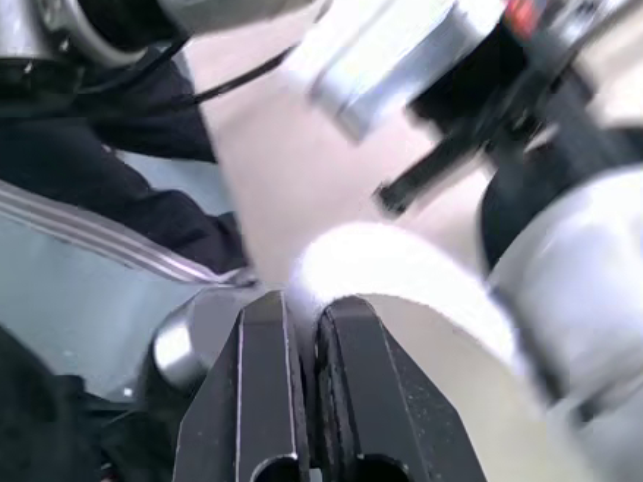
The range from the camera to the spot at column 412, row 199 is 0.201m.
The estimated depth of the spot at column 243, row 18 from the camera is 0.245m.
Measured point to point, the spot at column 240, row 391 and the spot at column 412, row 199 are 0.142m apart.
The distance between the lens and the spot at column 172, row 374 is 0.381m.
